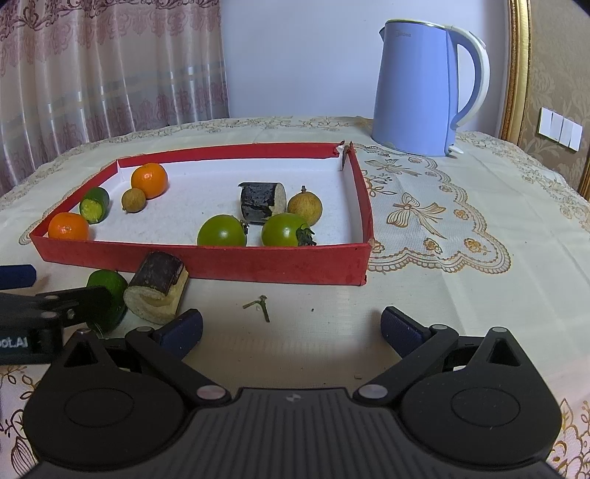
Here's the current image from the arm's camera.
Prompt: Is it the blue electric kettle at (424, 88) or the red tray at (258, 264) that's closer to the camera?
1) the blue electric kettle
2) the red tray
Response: 2

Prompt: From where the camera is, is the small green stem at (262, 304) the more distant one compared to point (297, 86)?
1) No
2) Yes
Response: 1

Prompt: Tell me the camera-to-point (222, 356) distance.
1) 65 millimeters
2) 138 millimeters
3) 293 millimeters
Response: 2

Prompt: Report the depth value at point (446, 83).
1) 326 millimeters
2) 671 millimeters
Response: 1

